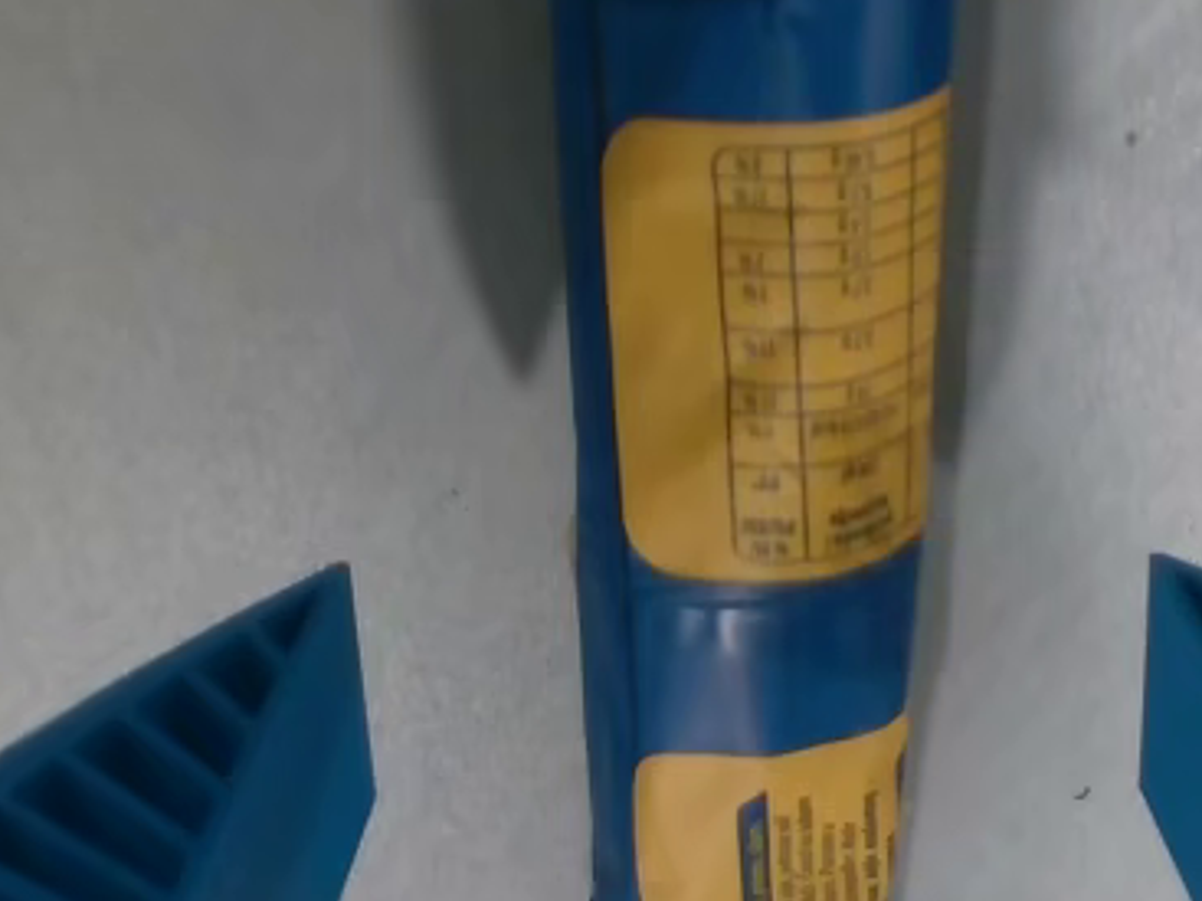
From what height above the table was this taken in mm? 215
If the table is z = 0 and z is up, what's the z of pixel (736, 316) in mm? 31
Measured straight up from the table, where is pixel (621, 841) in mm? 25
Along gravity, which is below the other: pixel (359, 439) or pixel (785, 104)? pixel (359, 439)
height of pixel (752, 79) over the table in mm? 30
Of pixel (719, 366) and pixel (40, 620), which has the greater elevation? pixel (719, 366)
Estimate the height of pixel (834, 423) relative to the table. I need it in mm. 31
